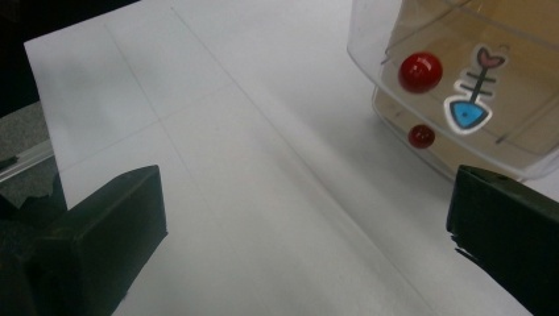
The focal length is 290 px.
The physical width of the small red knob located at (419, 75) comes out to 16 mm.
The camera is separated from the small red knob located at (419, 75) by 116 mm.
